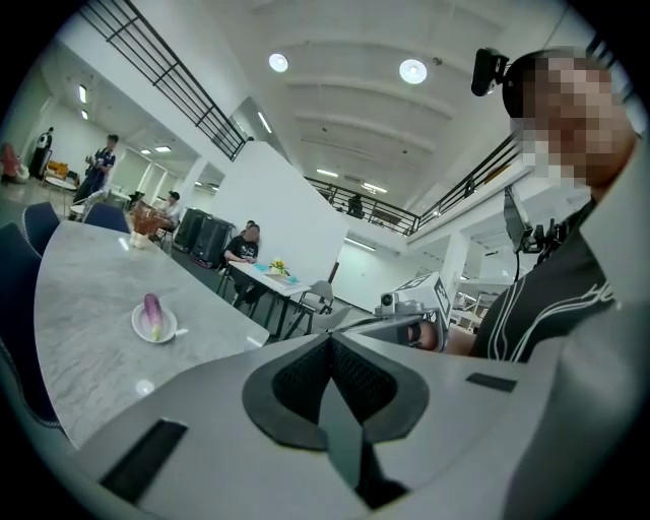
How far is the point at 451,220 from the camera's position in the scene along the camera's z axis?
2.335 m

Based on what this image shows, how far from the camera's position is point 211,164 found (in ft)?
10.832

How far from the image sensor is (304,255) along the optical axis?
325.2 centimetres

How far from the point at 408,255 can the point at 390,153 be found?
4.055 m

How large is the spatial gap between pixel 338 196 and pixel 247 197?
3.291m

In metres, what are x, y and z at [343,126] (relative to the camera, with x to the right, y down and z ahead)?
(0.619, -5.030, 4.717)

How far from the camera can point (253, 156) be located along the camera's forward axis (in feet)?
12.467

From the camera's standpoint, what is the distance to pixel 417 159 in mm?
4744

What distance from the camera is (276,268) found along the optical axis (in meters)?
1.747

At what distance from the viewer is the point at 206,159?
310.0cm

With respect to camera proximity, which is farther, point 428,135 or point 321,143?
point 321,143

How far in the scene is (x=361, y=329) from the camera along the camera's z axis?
0.460 feet

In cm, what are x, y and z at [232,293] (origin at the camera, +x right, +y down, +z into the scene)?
(-156.4, 55.5, 225.9)

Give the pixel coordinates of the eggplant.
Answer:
(151, 312)

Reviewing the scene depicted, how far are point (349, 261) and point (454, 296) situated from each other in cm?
379.6

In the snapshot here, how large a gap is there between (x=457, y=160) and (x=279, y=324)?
5547mm

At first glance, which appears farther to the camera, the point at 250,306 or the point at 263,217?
the point at 263,217

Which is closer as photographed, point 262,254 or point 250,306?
point 250,306
